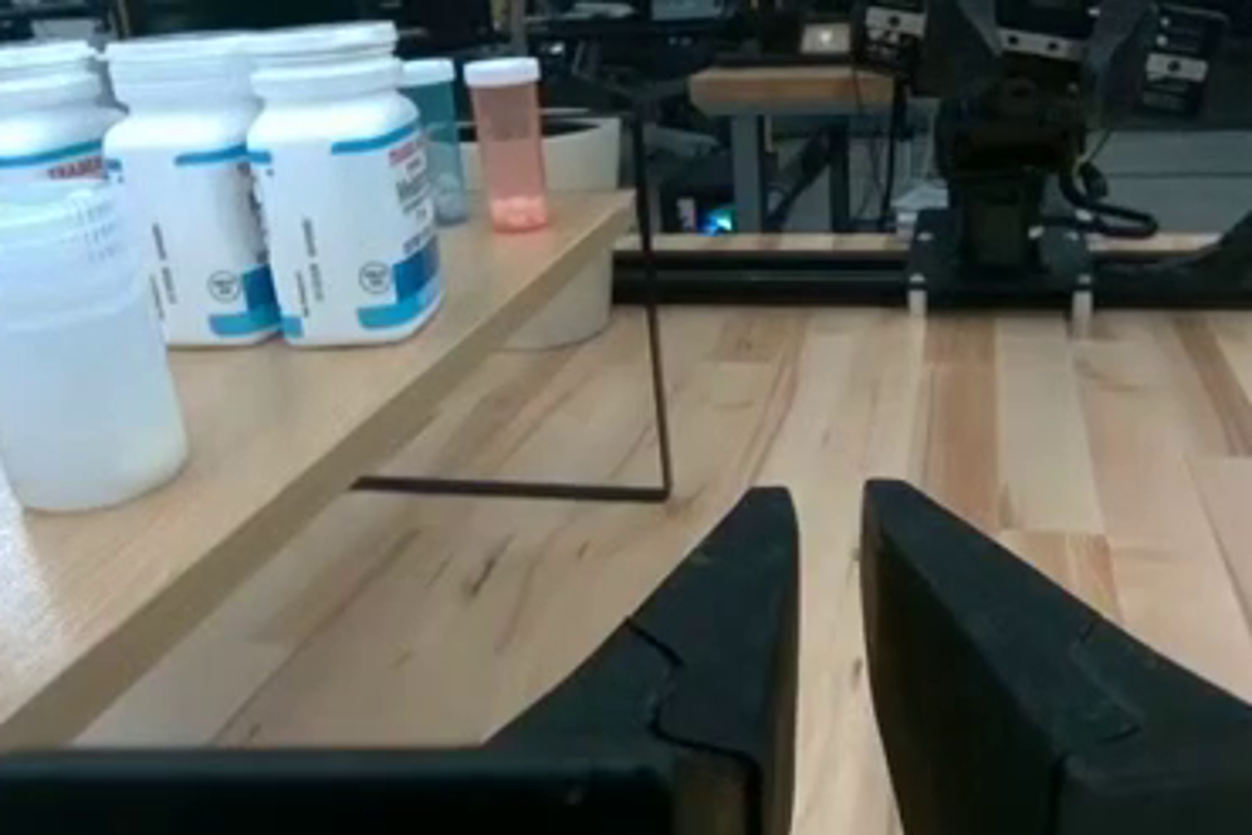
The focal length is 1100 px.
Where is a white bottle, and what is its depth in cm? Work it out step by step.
Pixel: (69, 349)
Edge pixels: (18, 188), (113, 506)
Apparent span = sqrt((113 - 18)^2 + (506 - 188)^2) = 332 px
True span: about 6.5 cm
Depth = focal length * true span / apparent span = 1100 * 6.5 / 332 = 21.5 cm
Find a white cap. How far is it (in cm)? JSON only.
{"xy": [38, 241], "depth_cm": 20.3}
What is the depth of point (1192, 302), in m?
0.723
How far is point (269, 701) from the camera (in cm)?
39.3
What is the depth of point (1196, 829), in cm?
4.4
